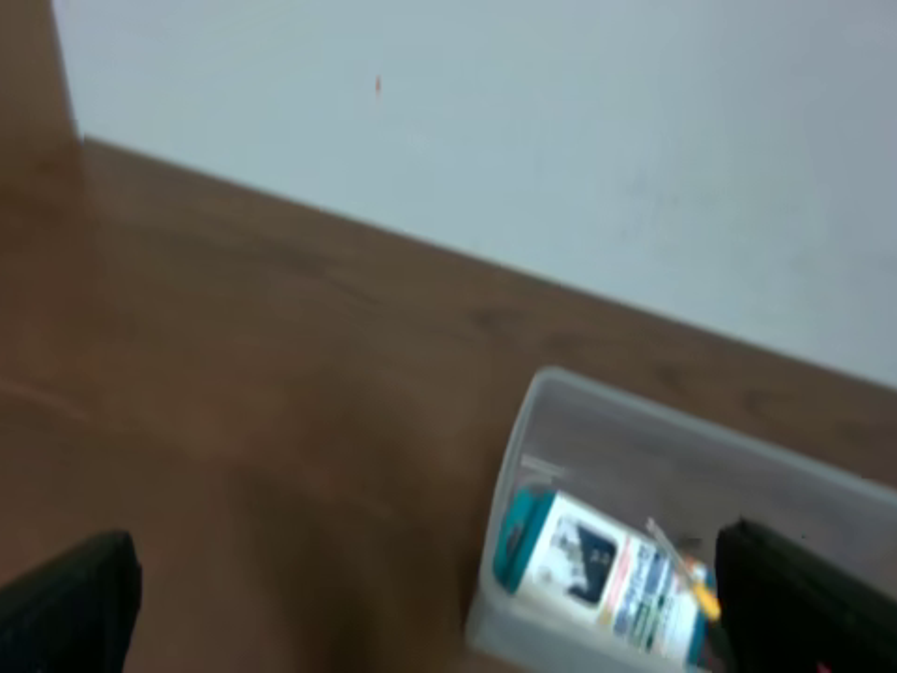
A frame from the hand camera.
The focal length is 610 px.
In the gripper's forward direction, the gap from the tips to the container near (606,447) measures 315 millimeters.
To center on the container near (606,447), the arm must translate right.
